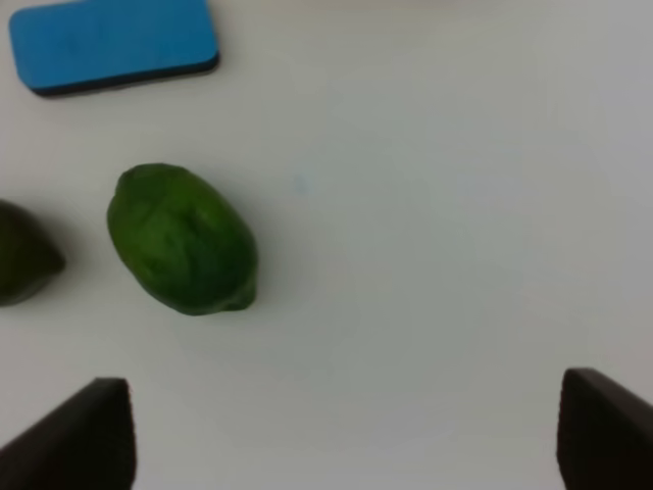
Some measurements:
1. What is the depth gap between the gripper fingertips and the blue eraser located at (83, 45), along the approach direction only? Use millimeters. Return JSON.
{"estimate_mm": 257}
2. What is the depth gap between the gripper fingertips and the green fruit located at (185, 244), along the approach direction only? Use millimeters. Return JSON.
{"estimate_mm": 166}
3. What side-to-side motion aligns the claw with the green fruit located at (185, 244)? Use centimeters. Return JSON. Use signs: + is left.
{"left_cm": 7.0}
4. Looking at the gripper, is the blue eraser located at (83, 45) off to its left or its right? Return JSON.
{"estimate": "left"}
